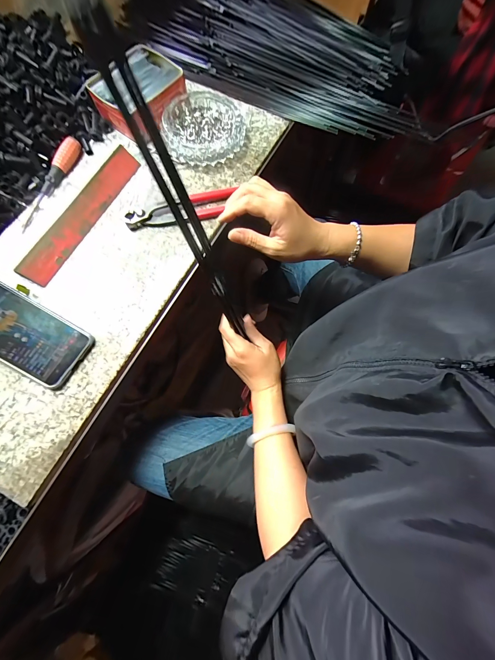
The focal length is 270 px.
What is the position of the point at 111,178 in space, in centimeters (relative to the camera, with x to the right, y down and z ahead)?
(-19.8, -21.9, 39.3)

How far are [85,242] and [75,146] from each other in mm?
163

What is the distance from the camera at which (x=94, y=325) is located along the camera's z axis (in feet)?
1.134

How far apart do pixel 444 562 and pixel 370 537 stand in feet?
0.135

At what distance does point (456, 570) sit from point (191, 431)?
40.7cm

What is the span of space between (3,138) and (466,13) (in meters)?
1.264

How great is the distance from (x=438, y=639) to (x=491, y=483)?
68 millimetres

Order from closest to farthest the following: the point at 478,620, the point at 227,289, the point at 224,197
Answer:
the point at 478,620
the point at 224,197
the point at 227,289

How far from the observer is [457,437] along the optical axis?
158 millimetres

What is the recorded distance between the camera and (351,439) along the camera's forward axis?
0.704 feet

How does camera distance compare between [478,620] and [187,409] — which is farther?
[187,409]

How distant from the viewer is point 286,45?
0.487m

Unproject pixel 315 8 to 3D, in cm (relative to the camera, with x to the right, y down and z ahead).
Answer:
(13.2, -62.0, 52.3)

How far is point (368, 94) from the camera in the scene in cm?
46.7

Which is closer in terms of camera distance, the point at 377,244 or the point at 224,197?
the point at 377,244

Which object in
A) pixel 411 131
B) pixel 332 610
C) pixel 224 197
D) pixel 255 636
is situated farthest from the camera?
pixel 411 131

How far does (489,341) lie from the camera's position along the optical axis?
184 mm

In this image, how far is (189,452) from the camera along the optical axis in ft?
1.440

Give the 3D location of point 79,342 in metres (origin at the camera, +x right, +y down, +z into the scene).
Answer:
(-0.204, 0.015, 0.328)

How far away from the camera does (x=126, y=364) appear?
336 millimetres

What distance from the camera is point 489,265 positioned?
8.17 inches

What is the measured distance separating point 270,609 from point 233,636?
0.127ft

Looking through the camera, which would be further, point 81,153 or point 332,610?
point 81,153
